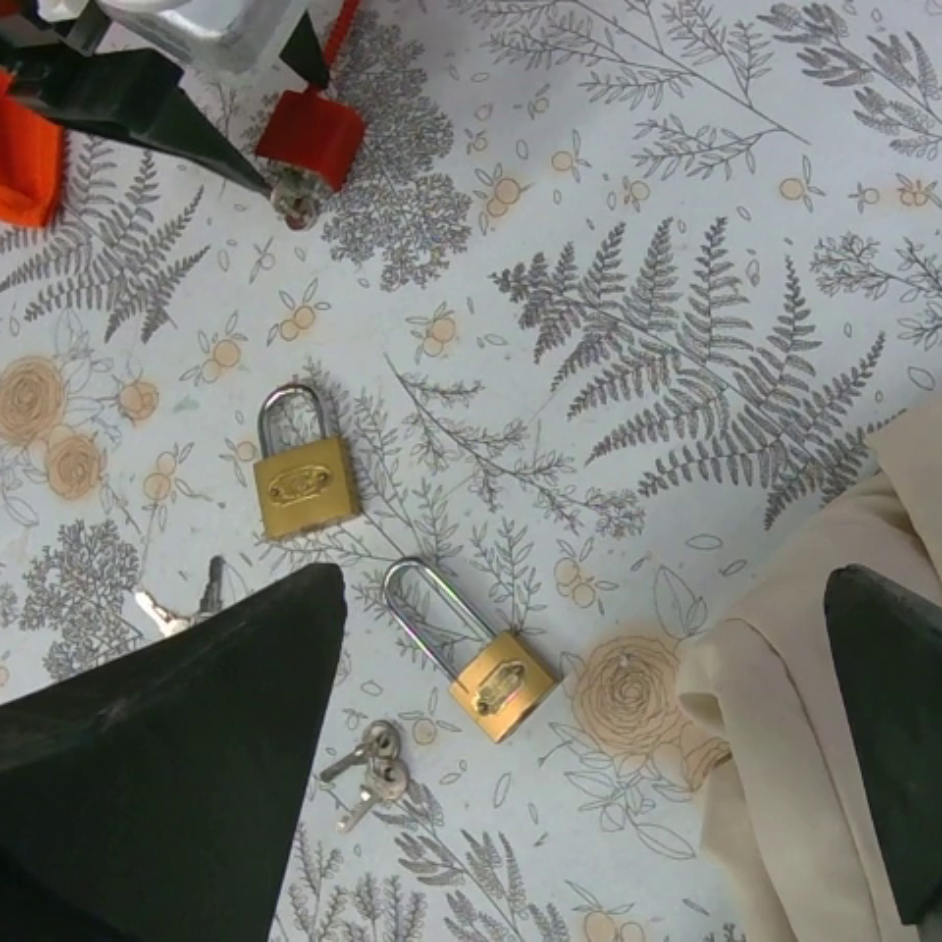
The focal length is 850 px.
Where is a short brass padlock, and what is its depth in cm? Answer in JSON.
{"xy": [307, 475], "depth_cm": 31.8}
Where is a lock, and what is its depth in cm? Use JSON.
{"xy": [503, 685], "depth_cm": 28.9}
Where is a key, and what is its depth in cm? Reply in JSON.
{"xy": [387, 774], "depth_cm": 30.4}
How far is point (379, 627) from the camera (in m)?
0.315
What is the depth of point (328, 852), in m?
0.305
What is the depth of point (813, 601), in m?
0.215
